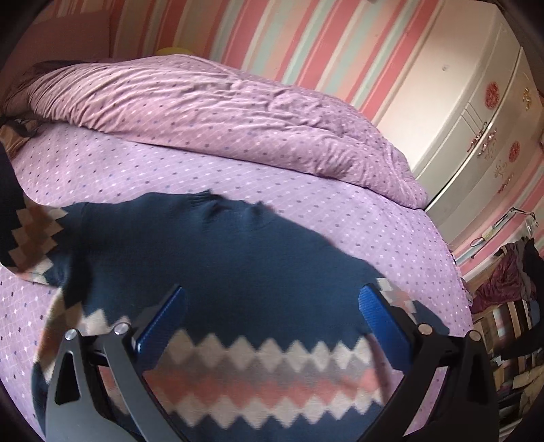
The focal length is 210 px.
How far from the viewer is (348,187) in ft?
2.330

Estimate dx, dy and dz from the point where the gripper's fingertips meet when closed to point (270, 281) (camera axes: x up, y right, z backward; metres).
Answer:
(-0.062, -0.003, -0.220)

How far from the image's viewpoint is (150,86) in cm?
43.9

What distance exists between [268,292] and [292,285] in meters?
0.049

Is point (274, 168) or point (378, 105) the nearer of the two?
point (274, 168)

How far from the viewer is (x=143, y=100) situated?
430 mm

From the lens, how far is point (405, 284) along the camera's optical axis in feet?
1.561

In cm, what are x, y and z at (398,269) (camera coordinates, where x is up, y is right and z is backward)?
(-13.0, 35.5, -50.3)

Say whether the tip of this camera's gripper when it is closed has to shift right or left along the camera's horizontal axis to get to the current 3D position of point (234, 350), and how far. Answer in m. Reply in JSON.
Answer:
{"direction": "left", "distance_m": 0.055}

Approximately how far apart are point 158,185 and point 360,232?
0.526m

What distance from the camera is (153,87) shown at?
443 millimetres

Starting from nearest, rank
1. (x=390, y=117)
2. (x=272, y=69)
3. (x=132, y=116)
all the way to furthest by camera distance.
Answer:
(x=132, y=116) < (x=272, y=69) < (x=390, y=117)

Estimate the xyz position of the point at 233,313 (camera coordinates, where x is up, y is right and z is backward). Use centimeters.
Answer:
(-13.7, -5.9, -29.3)

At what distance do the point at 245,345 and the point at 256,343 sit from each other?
0.018m

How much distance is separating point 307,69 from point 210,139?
1.097 meters

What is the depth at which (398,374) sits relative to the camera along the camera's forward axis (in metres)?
0.299

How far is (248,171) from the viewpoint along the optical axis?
1.806ft

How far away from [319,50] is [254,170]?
1147 millimetres

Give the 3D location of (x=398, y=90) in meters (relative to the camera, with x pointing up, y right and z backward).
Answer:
(1.017, 0.970, -1.151)

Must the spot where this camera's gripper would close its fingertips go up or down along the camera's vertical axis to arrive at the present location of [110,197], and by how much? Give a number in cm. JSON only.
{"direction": "up", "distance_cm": 9.1}

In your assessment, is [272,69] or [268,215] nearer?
[268,215]

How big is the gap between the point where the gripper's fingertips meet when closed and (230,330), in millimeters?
199

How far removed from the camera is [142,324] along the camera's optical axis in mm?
69

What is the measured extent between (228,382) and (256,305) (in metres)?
0.132

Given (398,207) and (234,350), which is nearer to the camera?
(234,350)

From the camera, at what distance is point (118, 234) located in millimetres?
294

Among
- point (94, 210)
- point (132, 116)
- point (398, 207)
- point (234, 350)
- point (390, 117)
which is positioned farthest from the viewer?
point (390, 117)
